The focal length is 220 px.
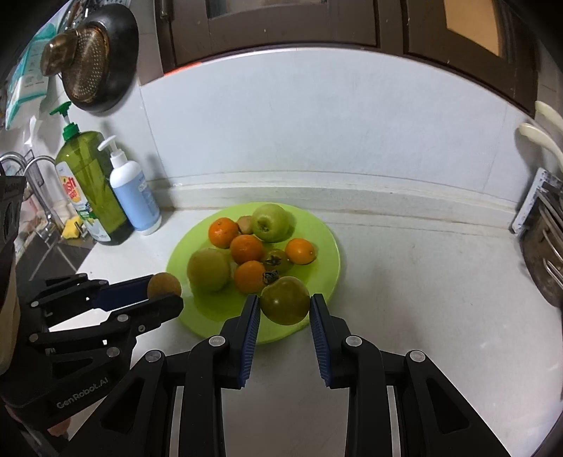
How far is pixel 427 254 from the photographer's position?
26.8 centimetres

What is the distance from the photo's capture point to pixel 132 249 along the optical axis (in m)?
0.322

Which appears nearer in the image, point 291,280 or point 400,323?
point 291,280

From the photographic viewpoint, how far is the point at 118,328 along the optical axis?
8.3cm

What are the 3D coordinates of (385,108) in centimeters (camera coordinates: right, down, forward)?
(13.5, -18.0, 22.8)

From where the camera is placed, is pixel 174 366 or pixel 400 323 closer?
pixel 174 366

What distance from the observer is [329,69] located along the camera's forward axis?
20.5 centimetres

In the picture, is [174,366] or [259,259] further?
[259,259]

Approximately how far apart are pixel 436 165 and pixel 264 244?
29.8 cm

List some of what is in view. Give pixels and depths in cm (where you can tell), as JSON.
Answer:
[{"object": "green persimmon", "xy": [284, 305], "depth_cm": 11.2}, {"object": "strainer", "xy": [88, 67]}, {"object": "white-and-blue pump bottle", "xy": [134, 193], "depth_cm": 28.4}, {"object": "lime green plate", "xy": [327, 246], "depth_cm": 26.7}, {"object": "green dish soap bottle", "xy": [90, 190]}]

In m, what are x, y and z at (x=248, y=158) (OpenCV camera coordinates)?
(-0.055, -0.131, 0.319)

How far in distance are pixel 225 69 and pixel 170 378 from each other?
0.327 metres

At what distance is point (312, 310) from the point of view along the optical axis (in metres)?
0.111

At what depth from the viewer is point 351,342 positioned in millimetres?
77

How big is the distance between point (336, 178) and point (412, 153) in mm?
129

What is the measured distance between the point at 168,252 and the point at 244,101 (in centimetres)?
25.4

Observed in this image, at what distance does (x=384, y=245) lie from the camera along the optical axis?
288 millimetres

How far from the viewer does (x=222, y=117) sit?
0.891 feet
